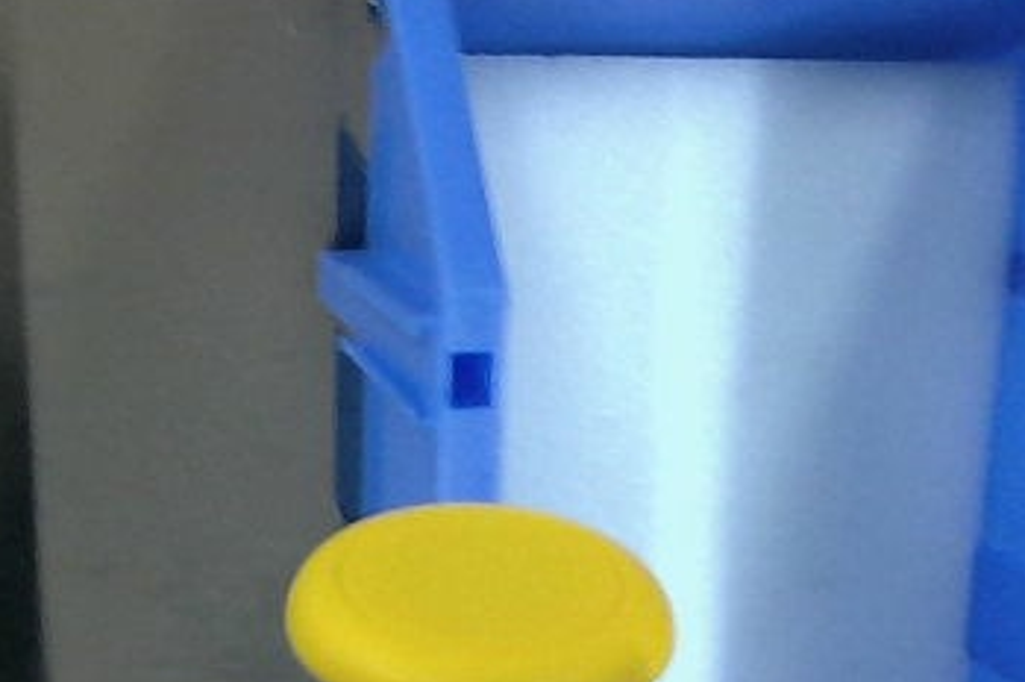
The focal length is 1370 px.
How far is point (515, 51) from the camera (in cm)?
34.4
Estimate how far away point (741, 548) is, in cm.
38.0
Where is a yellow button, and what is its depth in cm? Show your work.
Pixel: (471, 621)
Endpoints: (289, 610), (670, 632)
Size in pixels = √((670 − 289)² + (632 − 610)²) = 382 px
Physical size ≈ 4.2 cm
Depth = focal length × physical size ÷ size in pixels = 1370 × 4.2 ÷ 382 = 15.1 cm
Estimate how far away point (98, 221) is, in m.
0.359
